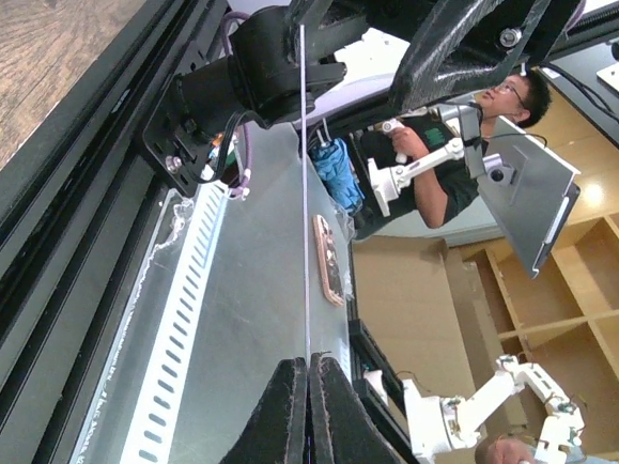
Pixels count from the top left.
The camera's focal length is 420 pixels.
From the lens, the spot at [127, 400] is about 0.25 m away.
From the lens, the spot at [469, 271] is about 3.59 m away.
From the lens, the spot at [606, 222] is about 3.38 m away.
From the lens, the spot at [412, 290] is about 3.46 m away.
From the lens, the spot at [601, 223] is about 3.44 m away.
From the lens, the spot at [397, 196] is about 1.45 m away.
